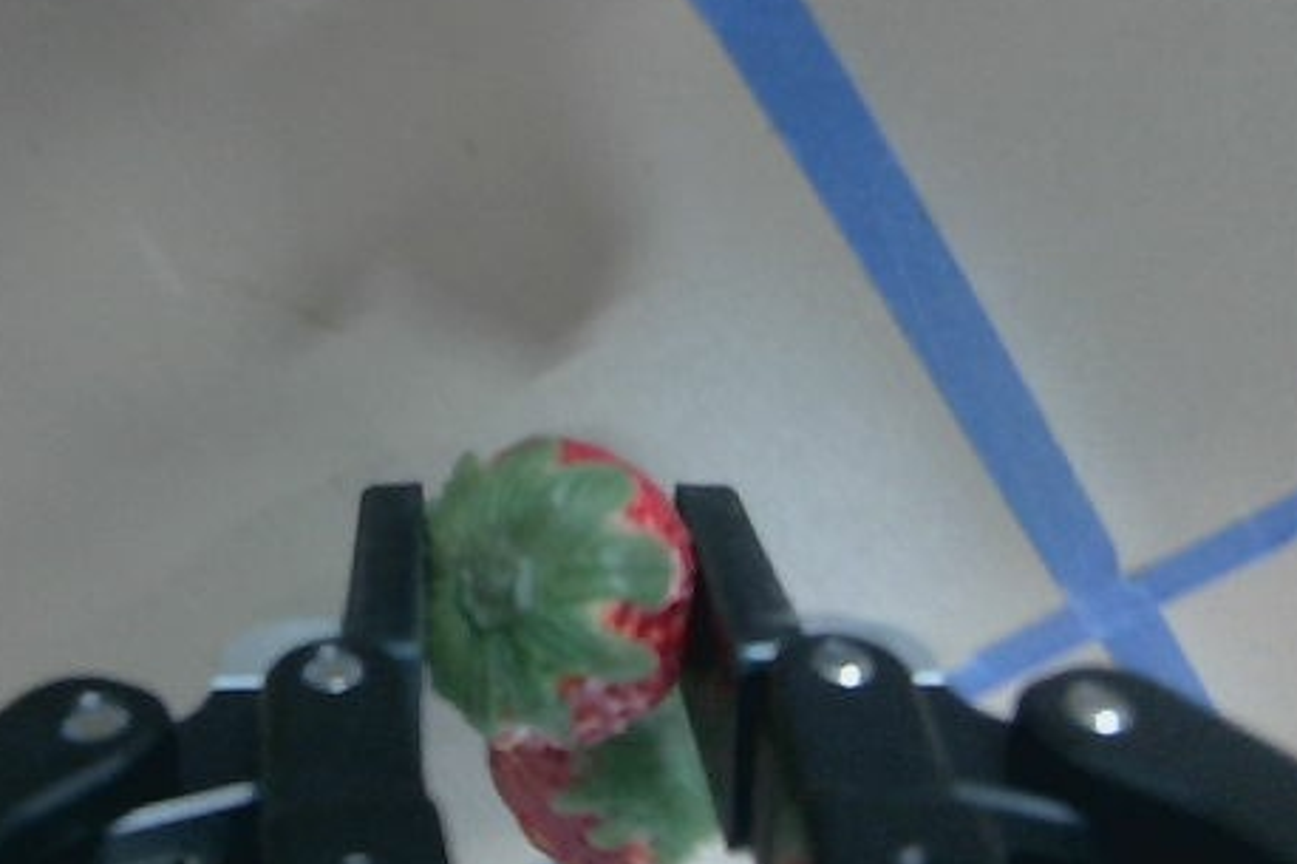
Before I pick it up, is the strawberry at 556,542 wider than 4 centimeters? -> Nope.
